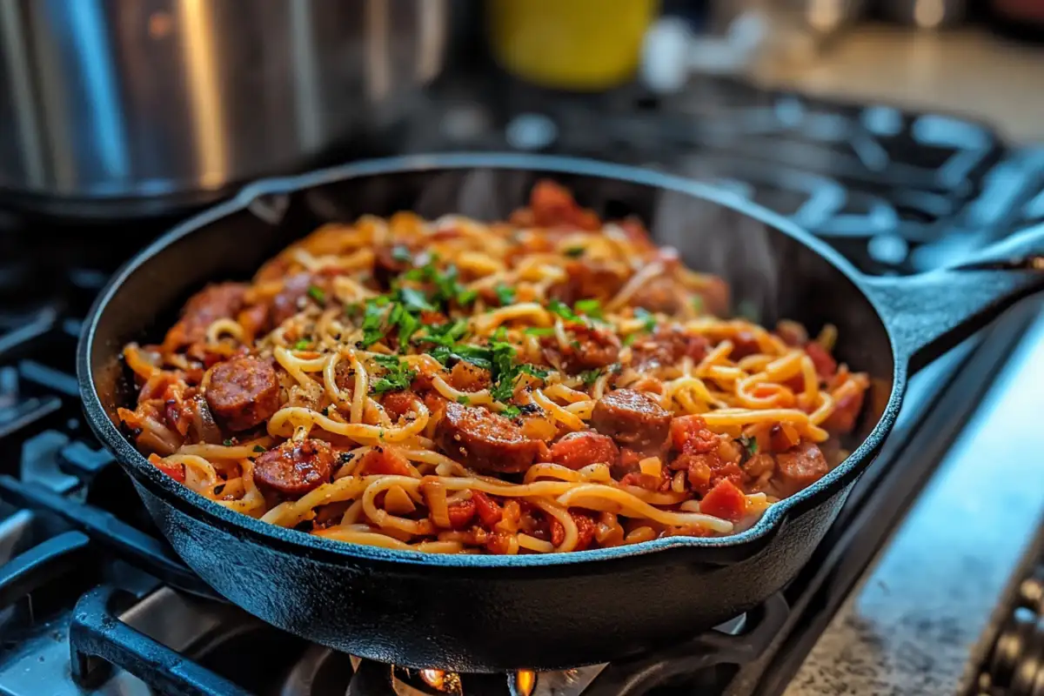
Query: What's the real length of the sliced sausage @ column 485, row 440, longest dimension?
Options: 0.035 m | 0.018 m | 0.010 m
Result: 0.035 m
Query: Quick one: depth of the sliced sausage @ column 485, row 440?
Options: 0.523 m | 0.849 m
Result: 0.523 m
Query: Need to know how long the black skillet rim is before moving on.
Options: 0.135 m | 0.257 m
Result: 0.257 m
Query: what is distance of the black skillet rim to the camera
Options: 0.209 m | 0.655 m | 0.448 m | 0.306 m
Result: 0.448 m
